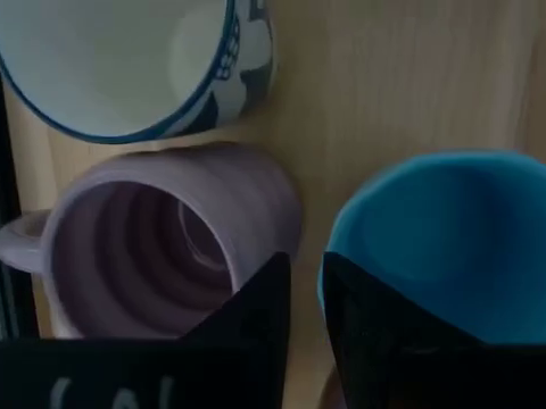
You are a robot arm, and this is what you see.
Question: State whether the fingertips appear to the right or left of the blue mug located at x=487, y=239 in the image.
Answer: left

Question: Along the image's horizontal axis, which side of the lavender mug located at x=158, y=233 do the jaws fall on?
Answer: right

